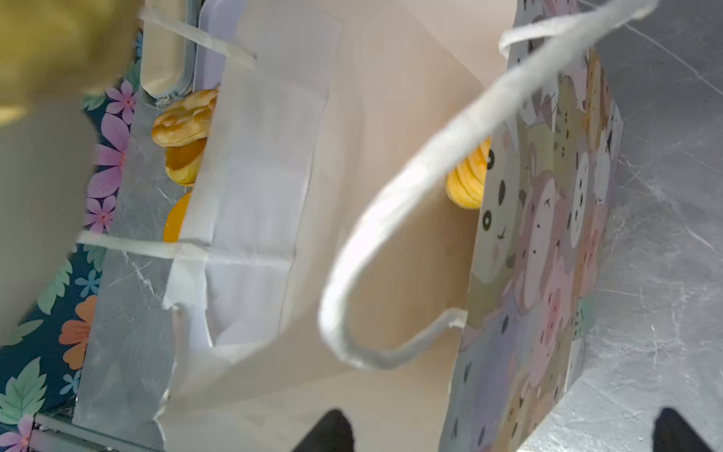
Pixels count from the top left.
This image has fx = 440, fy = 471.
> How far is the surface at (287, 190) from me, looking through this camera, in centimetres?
21.5 cm, roughly.
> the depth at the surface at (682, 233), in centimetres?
It's roughly 29.6 cm from the lens.
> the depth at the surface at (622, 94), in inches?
Around 13.1 in.
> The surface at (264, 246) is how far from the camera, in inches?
It's roughly 8.5 in from the lens.
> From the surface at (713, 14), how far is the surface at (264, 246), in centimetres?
About 37.6 cm.
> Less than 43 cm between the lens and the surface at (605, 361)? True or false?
true
